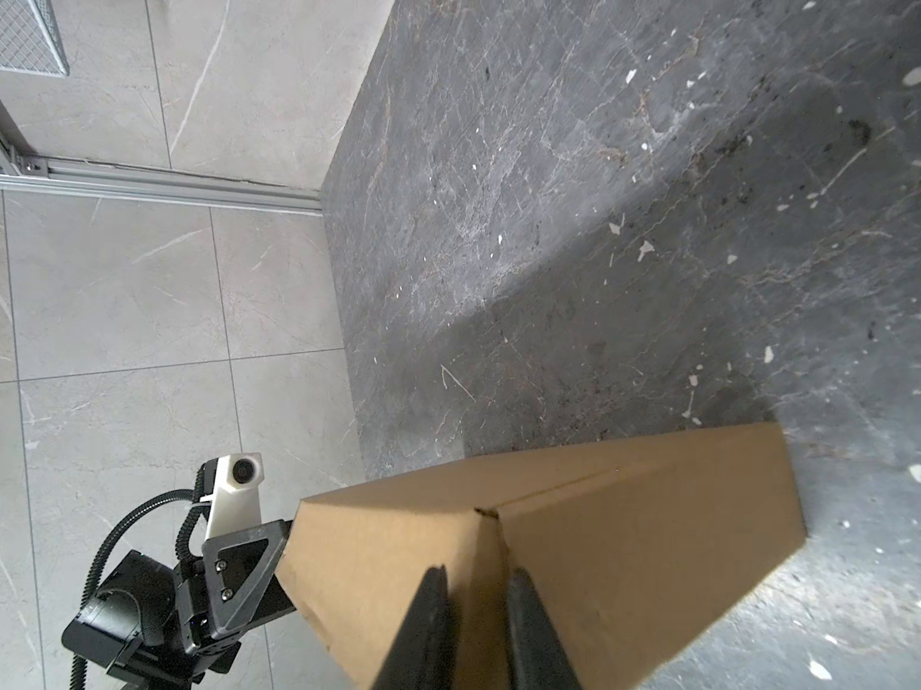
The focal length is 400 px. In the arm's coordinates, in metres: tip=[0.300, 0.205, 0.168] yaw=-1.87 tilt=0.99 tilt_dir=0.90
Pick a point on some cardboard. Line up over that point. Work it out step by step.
Cardboard: pixel (645, 527)
Spot straight below the gripper: (760, 438)
Error right in the picture ≈ 0.009 m, ignoring height (the point only appears left of the landing spot because of the viewpoint)
Error up in the picture ≈ 0.000 m
Picture right, in the arm's axes = (cos(yaw), sin(yaw)) = (cos(-1.87), sin(-1.87)) = (-0.295, -0.956)
Picture up, in the arm's axes = (-sin(yaw), cos(yaw)) = (0.956, -0.295)
Move = error right × picture right + error up × picture up = 0.009 × (-0.295, -0.956) + 0.000 × (0.956, -0.295) = (-0.003, -0.009) m
Goal = tip + move = (0.300, 0.205) + (-0.003, -0.009) = (0.297, 0.196) m
Length of the move = √((-0.003)² + (-0.009)²) = 0.009 m
Lined up to begin with (within 0.02 m)? 0.009 < 0.02, so yes
